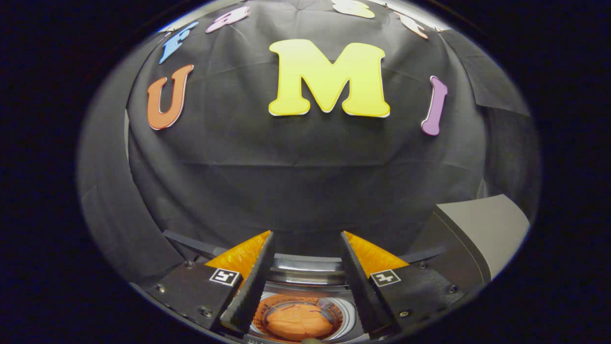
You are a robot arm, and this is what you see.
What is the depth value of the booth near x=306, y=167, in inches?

~16.0in

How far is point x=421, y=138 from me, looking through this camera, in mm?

~383mm

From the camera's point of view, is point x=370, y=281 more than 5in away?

no

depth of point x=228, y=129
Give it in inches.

~14.5in

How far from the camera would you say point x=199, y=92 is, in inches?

~12.5in

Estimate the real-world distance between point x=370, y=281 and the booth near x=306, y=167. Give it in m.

~0.358m

